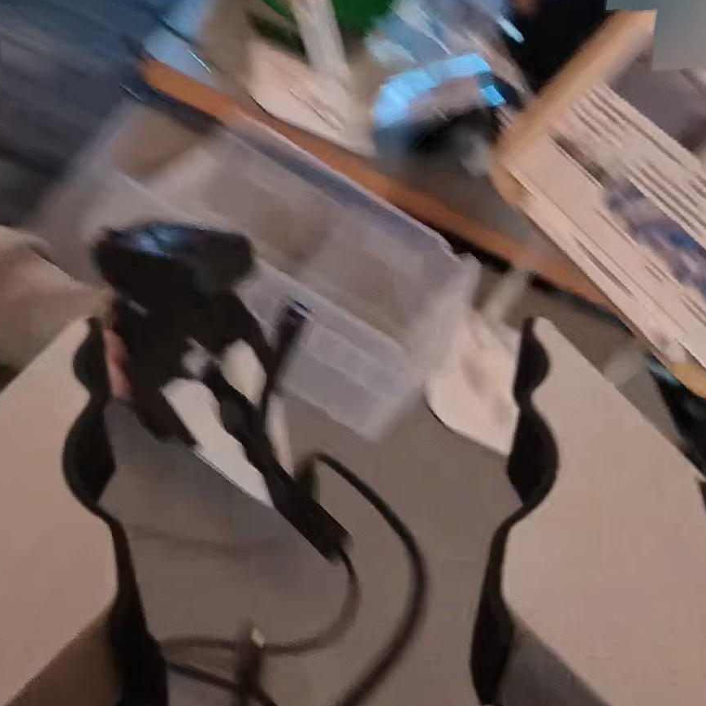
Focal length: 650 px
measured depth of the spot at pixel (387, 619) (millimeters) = 432
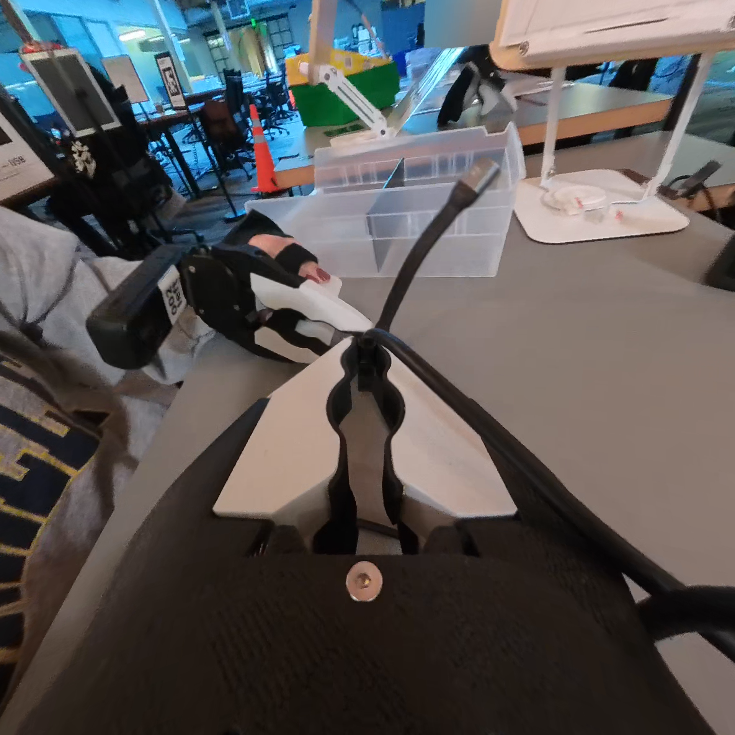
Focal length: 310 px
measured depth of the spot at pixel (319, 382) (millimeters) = 103
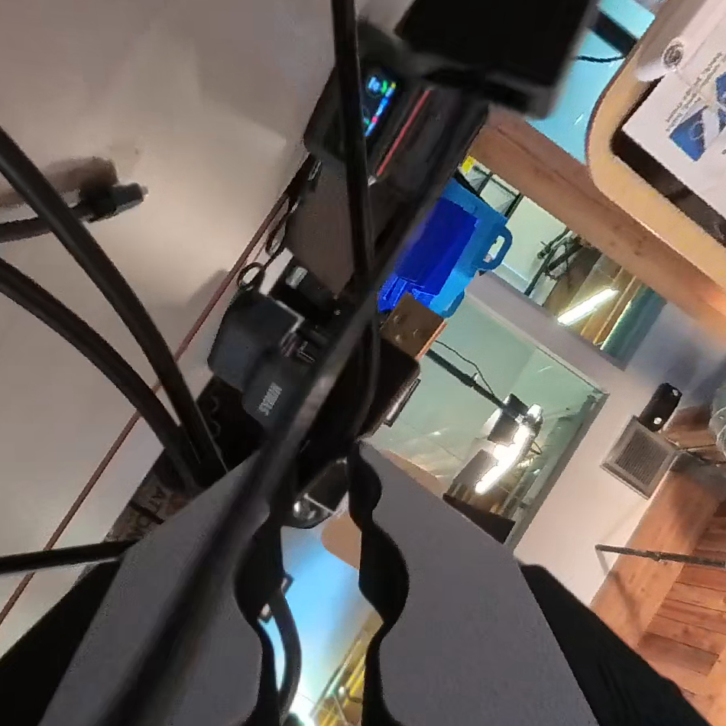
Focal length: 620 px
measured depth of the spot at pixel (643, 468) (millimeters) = 4176
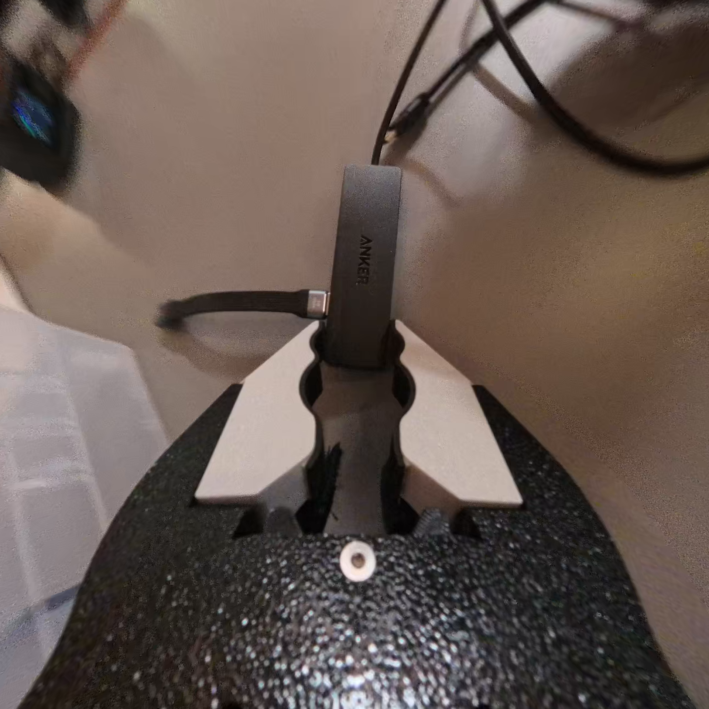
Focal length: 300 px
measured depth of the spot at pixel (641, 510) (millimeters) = 113
